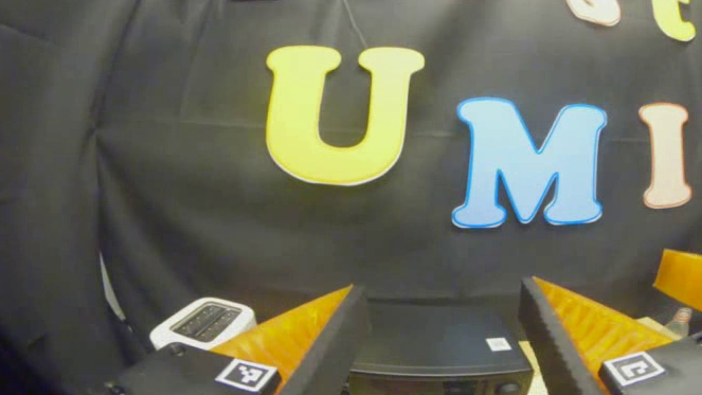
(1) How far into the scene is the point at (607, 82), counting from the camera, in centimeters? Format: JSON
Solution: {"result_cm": 57.7}
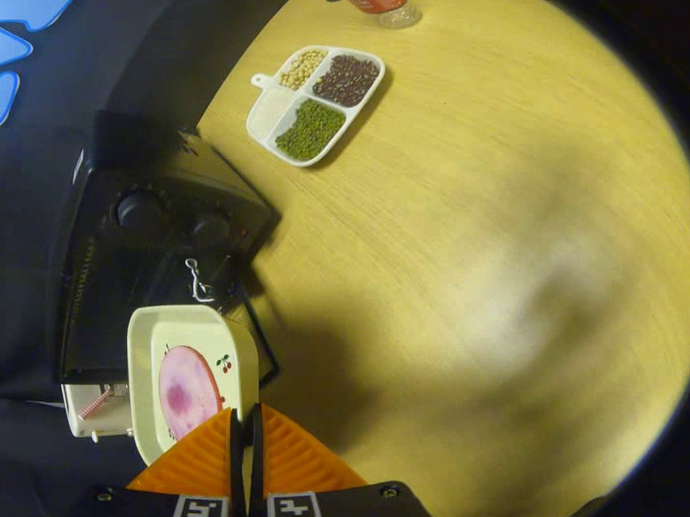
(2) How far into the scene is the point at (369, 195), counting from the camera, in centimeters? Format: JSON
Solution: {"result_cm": 26.1}
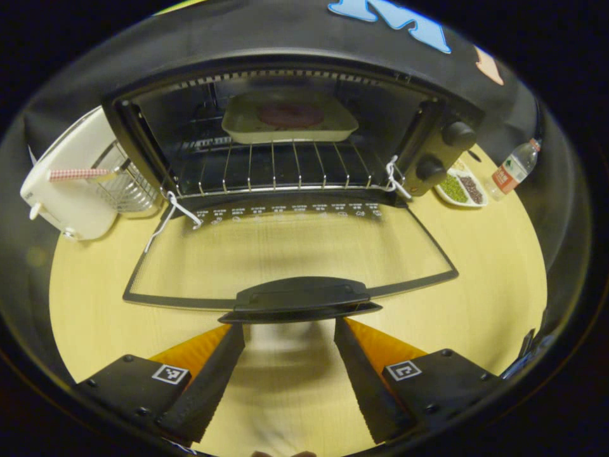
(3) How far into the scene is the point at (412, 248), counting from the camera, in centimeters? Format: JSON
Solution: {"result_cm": 23.7}
